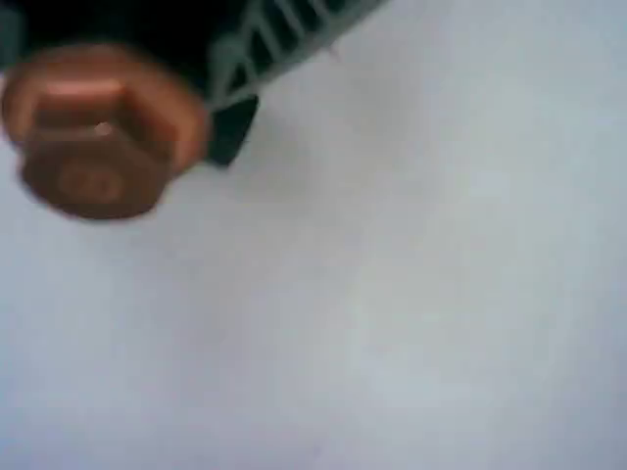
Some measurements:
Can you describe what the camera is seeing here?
The view is blurry and mostly filled by a plain, pale surface. At the upper left there is a copper-brown piece shaped like a hex-head bolt, next to dark parts and a light ribbed strip that may belong to the gripper.
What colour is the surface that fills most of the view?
It is a pale, whitish colour.
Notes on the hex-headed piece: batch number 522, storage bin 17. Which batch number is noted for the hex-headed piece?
Batch number 522
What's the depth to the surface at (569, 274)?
0.21 m.
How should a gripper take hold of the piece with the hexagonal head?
Close the jaws on two opposite flat sides of the head so that it doesn't twist or slip.
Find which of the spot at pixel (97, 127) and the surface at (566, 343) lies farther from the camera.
The surface at (566, 343).
